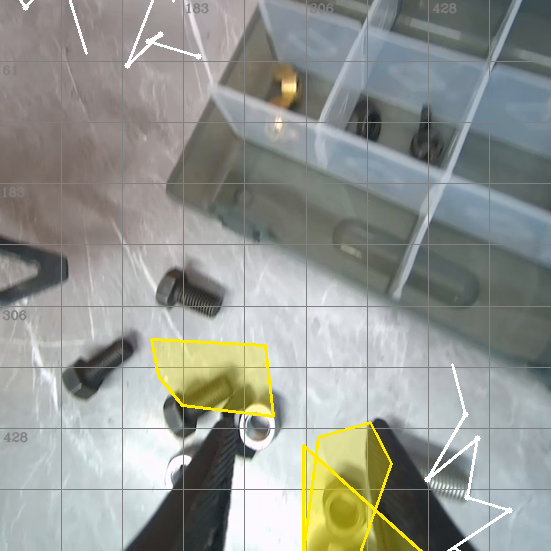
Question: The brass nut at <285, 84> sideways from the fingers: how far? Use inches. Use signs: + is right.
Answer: -0.3

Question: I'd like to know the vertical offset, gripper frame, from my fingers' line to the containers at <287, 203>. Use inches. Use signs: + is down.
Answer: -0.3

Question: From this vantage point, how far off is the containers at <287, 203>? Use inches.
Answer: 9.3

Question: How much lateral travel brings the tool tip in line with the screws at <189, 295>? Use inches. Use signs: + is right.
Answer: -2.8

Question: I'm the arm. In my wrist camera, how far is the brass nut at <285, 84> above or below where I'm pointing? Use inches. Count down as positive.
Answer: -3.2

